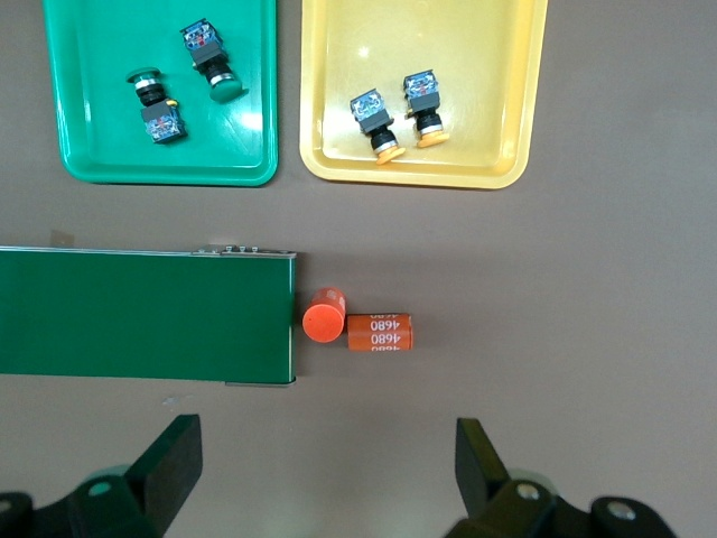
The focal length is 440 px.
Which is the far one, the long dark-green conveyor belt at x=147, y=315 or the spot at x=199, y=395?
the spot at x=199, y=395

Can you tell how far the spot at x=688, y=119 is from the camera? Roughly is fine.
approx. 52 centimeters

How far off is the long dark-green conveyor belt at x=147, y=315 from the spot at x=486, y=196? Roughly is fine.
approx. 43 centimeters

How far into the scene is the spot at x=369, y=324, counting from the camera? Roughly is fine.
approx. 54 centimeters

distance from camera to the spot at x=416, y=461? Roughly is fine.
approx. 61 centimeters

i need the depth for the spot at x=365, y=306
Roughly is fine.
approx. 57 centimeters

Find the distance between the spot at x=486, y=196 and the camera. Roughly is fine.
approx. 54 centimeters

